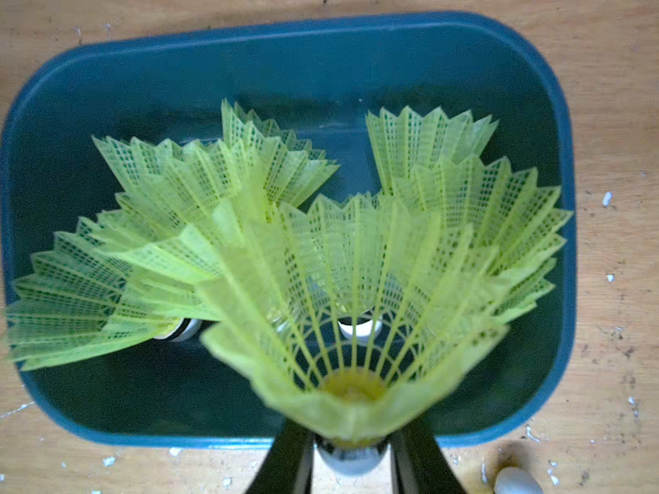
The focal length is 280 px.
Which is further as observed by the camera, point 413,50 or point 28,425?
point 28,425

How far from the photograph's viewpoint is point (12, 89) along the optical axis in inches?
7.94

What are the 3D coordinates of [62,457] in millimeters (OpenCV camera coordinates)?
(-188, 139, 204)

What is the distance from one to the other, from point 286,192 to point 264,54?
58mm

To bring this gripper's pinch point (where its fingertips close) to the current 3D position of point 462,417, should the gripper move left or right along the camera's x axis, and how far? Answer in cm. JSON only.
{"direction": "right", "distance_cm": 5.3}

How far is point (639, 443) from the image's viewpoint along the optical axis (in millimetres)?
162

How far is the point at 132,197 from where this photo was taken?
0.130 m

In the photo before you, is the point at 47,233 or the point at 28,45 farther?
the point at 28,45

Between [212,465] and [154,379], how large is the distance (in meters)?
0.080

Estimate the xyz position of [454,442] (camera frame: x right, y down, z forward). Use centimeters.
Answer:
(5.1, 7.4, 11.0)

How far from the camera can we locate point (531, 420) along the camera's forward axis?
0.553 feet

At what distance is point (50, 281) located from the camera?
0.435 ft

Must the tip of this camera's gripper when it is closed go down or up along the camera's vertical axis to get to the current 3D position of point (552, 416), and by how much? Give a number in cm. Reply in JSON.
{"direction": "down", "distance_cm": 4.9}

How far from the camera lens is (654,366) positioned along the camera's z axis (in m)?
0.160

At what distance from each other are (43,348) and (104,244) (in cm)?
4.9

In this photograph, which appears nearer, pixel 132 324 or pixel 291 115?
pixel 132 324

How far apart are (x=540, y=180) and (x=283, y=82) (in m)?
0.129

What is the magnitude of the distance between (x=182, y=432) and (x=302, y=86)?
16.5cm

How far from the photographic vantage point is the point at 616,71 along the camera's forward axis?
0.519ft

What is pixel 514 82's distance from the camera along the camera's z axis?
0.384ft

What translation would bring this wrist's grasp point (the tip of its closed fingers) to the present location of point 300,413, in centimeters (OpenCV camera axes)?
(-1.2, -1.1, -2.5)

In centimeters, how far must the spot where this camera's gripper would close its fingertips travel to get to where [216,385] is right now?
9.0

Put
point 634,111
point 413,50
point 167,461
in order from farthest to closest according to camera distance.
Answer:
point 167,461, point 634,111, point 413,50

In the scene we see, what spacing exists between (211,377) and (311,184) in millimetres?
117

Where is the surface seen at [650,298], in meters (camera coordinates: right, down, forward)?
(0.195, 0.029, 0.159)

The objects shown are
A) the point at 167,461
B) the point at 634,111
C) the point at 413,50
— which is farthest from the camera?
the point at 167,461

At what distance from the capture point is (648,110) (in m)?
0.157
